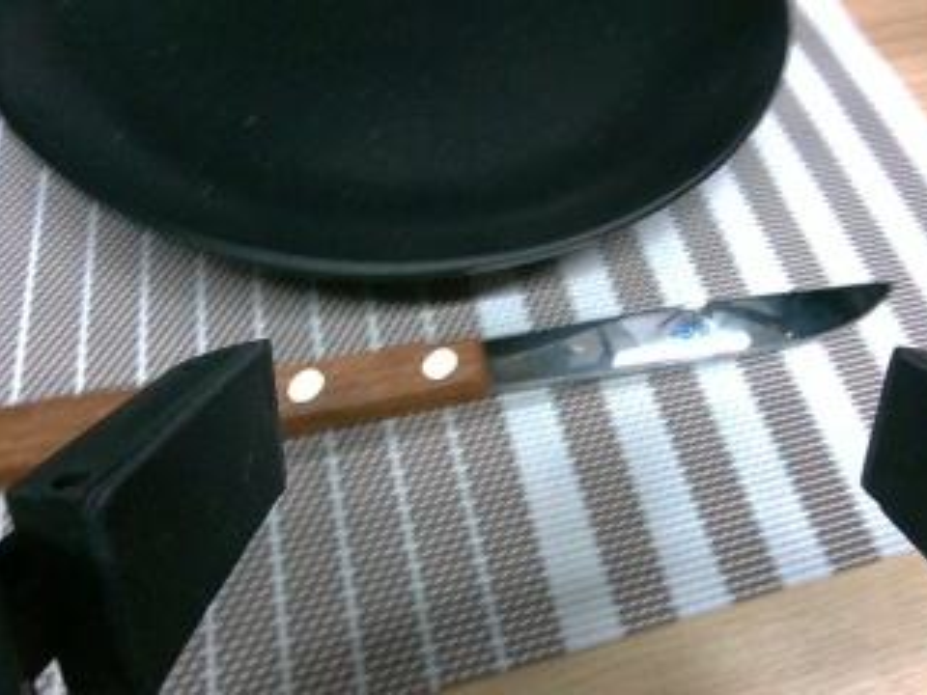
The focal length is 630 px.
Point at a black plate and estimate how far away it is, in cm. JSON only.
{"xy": [380, 131], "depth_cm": 16.4}
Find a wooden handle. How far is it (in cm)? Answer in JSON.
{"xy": [380, 380], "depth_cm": 12.8}
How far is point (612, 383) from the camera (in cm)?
14.3
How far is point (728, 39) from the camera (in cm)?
17.3
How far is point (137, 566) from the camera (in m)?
0.061
